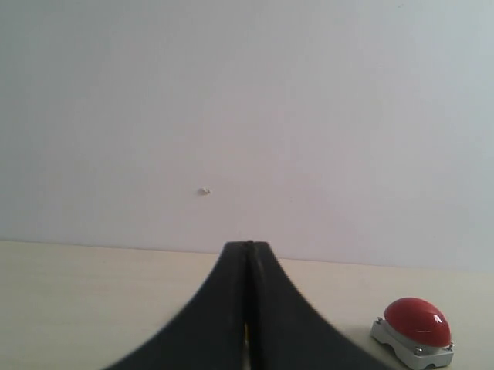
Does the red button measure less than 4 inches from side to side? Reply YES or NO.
YES.
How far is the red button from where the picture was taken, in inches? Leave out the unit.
19.8
